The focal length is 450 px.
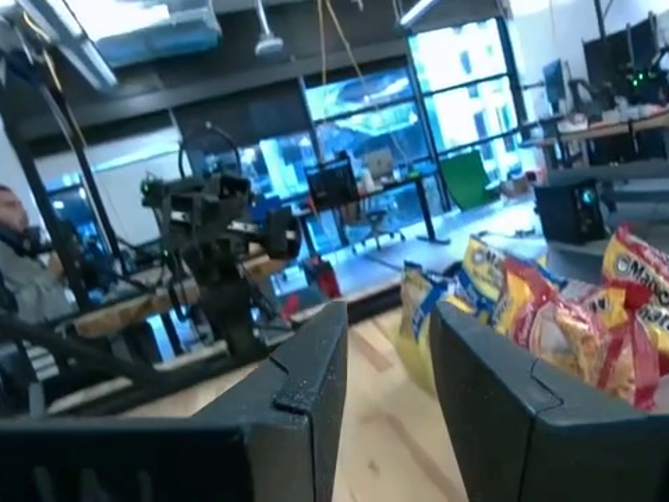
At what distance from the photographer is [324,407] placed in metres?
0.072

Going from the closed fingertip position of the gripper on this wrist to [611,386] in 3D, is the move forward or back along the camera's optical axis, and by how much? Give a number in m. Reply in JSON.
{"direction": "forward", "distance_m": 0.174}

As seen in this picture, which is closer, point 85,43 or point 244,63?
point 85,43

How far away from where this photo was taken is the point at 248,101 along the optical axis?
430.7cm

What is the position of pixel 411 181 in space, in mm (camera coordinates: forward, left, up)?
(4201, -720, 639)

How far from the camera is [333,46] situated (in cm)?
444.4

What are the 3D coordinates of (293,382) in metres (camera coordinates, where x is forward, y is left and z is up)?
(0.068, 0.006, -0.020)

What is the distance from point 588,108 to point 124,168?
375.8 centimetres

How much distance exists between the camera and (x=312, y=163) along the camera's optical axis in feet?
14.198

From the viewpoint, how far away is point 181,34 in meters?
3.922

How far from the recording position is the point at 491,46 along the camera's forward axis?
182.57 inches

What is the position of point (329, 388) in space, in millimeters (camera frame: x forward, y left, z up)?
(77, 1, -23)

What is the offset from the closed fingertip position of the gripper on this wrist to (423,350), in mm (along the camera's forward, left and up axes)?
(362, -77, -85)

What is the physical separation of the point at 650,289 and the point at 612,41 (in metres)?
3.989

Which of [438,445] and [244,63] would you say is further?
[244,63]

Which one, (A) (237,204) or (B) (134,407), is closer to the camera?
(A) (237,204)

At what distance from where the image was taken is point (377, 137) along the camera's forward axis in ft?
14.723

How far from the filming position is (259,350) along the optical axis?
0.732m

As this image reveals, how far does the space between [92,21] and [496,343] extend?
12.808 ft

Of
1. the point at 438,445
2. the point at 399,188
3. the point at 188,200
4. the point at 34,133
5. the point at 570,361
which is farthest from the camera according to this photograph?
the point at 399,188

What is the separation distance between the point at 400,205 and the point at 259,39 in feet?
6.731

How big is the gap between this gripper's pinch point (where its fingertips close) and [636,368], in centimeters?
26.6

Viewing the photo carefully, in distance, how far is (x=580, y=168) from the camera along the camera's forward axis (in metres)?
3.361

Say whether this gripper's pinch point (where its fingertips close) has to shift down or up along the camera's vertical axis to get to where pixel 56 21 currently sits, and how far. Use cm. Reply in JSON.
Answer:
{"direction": "up", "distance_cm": 151.0}

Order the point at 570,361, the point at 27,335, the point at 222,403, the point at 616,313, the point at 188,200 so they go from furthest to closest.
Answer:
the point at 27,335
the point at 188,200
the point at 616,313
the point at 570,361
the point at 222,403

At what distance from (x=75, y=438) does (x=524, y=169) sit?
4.973 metres

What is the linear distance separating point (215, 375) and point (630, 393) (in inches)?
22.99
